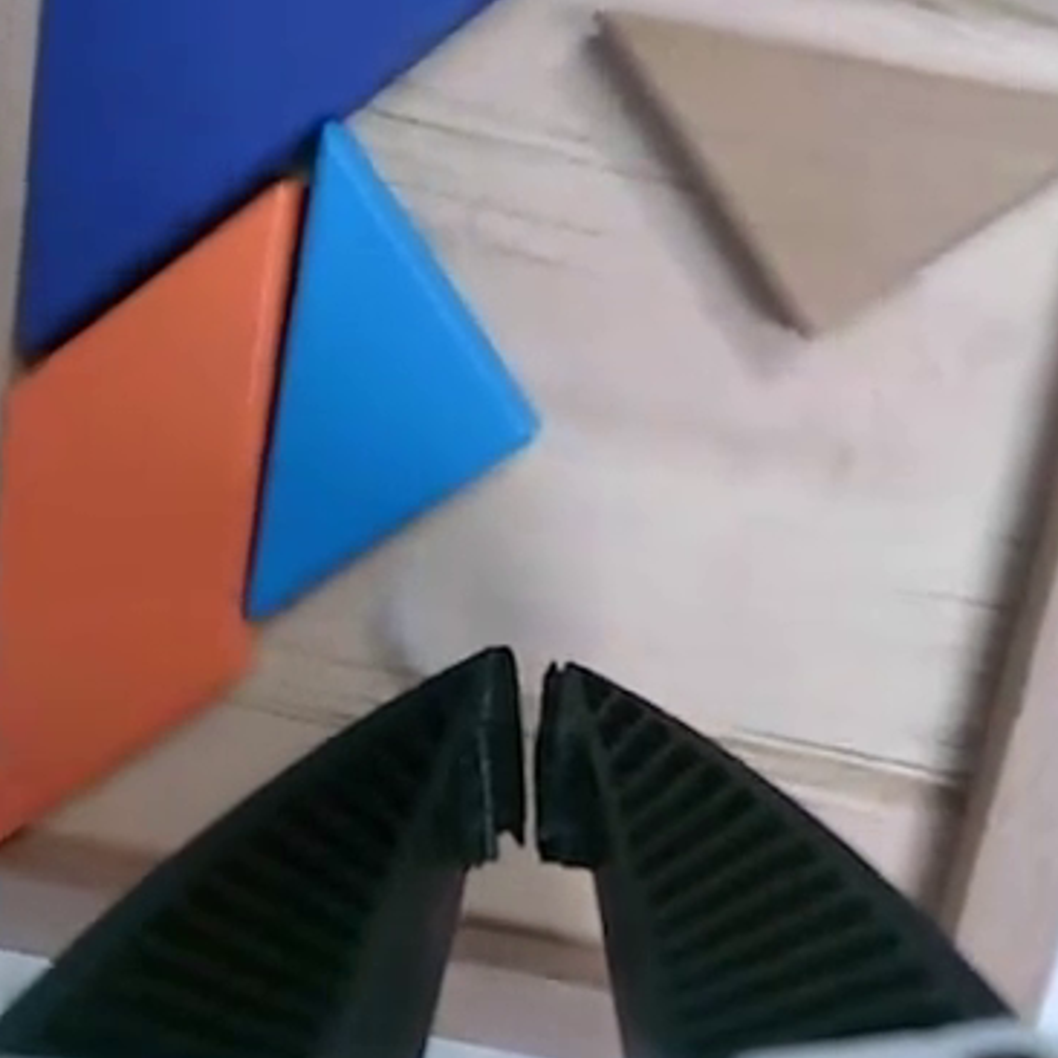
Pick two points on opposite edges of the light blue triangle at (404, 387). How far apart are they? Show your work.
Real size ≈ 2.4 cm
Endpoints: (280, 368), (526, 406)
Size in pixels = √((526 − 280)² + (406 − 368)²) = 249 px
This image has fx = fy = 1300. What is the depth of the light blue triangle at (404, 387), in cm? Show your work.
Distance = focal length × real size ÷ size in pixels = 1300 × 2.4 ÷ 249 = 12.5 cm
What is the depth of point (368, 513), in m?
0.131
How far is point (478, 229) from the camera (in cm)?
12.8
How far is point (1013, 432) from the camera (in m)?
0.130
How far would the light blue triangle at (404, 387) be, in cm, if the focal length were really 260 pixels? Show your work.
Distance = focal length × real size ÷ size in pixels = 260 × 2.4 ÷ 249 = 2.5 cm
